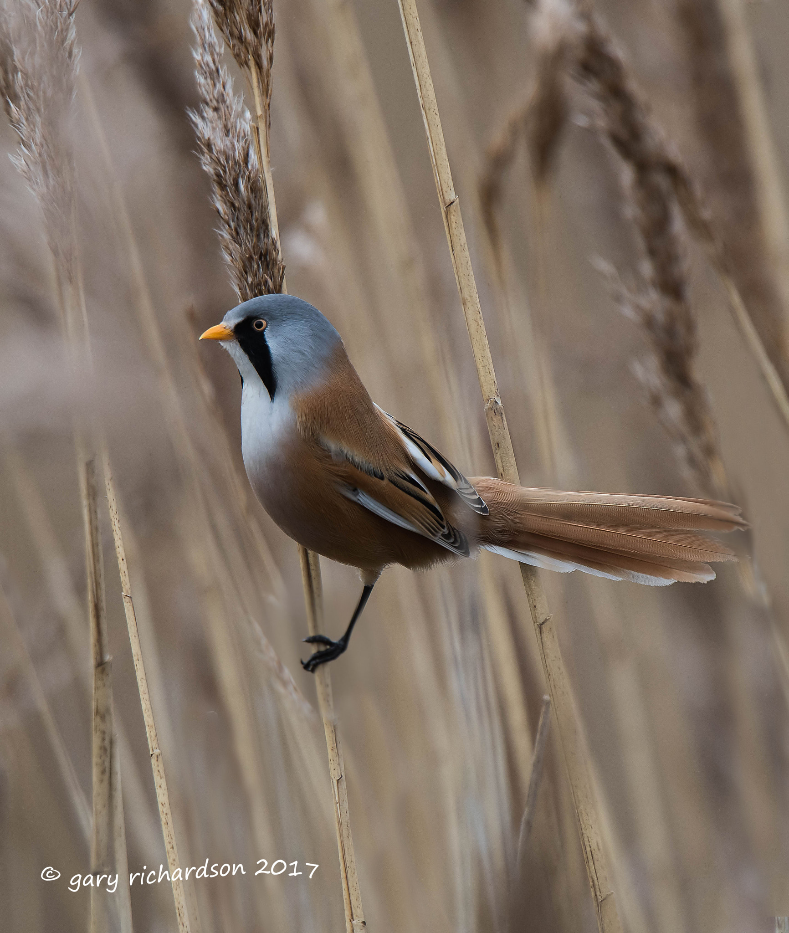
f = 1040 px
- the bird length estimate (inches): 6.2
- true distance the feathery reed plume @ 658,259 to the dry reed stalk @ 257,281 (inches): 5.2
